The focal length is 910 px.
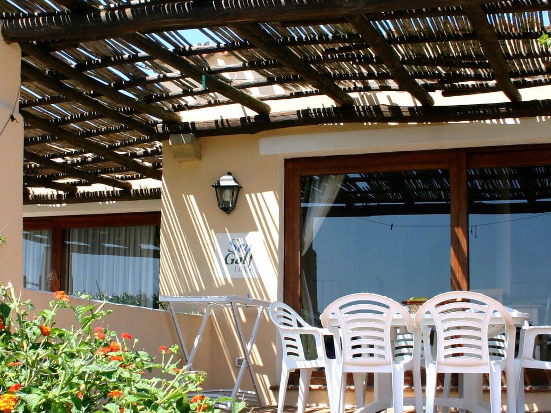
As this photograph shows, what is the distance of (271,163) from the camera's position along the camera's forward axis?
808cm

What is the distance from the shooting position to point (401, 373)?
560cm

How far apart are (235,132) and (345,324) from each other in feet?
9.22

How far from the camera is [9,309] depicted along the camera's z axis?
2.30 metres

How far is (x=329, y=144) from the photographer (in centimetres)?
786

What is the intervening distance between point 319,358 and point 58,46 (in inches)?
107

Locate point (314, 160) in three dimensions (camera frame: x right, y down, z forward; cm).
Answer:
(34, -40, 803)

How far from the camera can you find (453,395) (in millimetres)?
7157

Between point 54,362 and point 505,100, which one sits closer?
point 54,362

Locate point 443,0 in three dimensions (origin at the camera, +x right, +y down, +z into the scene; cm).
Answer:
(92, -113, 500)

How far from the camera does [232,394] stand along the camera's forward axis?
7232mm

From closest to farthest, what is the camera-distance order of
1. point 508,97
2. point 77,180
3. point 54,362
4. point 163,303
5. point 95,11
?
point 54,362 → point 95,11 → point 508,97 → point 163,303 → point 77,180

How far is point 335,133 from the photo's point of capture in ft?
25.8

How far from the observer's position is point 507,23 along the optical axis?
574 centimetres

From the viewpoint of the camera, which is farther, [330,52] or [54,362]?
[330,52]

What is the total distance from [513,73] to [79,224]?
6.09 m

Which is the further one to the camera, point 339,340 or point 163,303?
point 163,303

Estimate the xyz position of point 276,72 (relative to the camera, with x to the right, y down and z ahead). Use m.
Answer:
(0.00, -1.01, 6.86)

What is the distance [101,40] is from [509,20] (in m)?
2.59

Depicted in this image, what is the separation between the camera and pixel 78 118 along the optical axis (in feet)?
25.4

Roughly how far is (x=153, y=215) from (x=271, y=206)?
10.0 feet

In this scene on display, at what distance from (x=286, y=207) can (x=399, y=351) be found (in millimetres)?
1643

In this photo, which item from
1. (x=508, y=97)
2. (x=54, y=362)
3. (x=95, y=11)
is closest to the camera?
(x=54, y=362)
